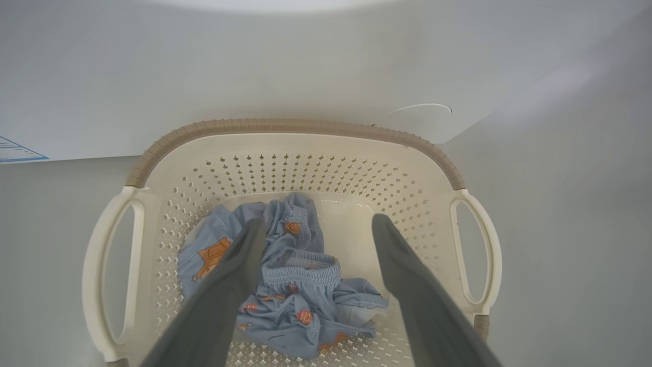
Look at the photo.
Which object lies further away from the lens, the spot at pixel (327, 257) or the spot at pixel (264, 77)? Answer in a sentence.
Between the spot at pixel (327, 257) and the spot at pixel (264, 77), the greater distance from the camera belongs to the spot at pixel (327, 257).
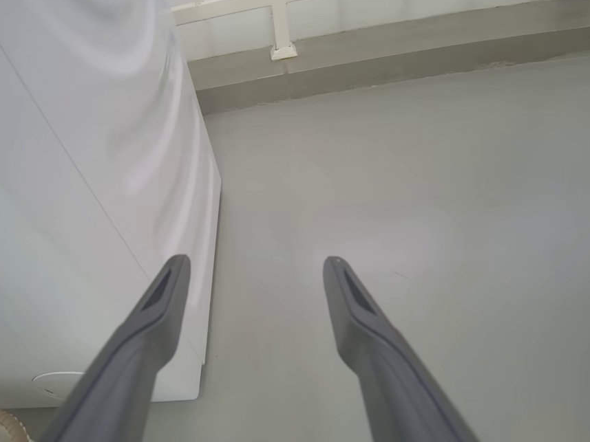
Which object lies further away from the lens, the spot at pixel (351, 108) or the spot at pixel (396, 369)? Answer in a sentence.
Between the spot at pixel (351, 108) and the spot at pixel (396, 369), the greater distance from the camera belongs to the spot at pixel (351, 108).
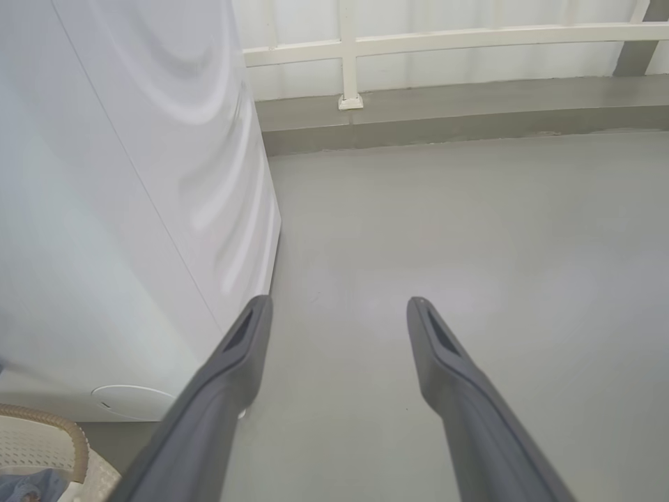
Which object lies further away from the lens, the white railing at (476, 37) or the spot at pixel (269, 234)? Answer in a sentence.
Between the white railing at (476, 37) and the spot at pixel (269, 234), the greater distance from the camera belongs to the white railing at (476, 37).
